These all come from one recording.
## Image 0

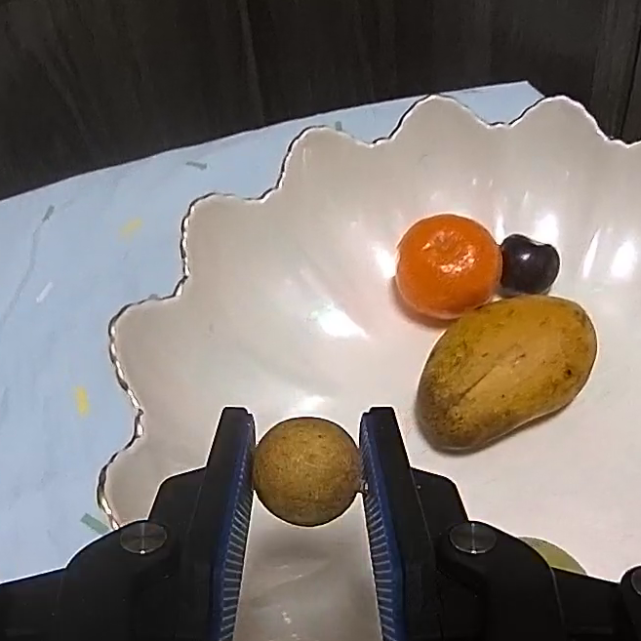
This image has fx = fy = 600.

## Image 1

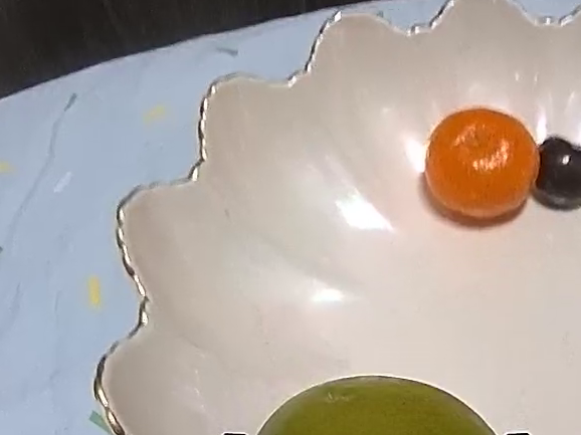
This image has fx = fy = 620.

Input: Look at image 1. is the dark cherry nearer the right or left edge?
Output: right
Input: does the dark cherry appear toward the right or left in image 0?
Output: right
